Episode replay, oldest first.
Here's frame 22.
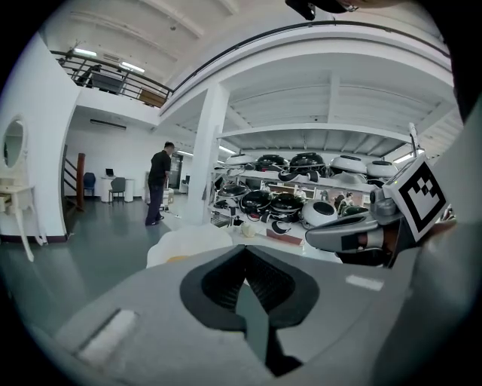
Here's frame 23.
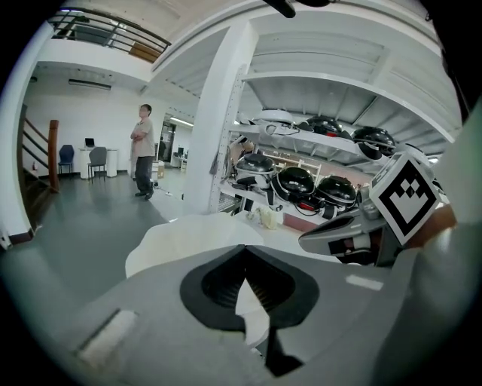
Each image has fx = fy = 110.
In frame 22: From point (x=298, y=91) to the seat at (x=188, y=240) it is 8.2 ft.
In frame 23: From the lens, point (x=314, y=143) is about 1.7 ft away.
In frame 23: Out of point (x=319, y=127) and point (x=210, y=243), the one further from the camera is point (x=210, y=243).
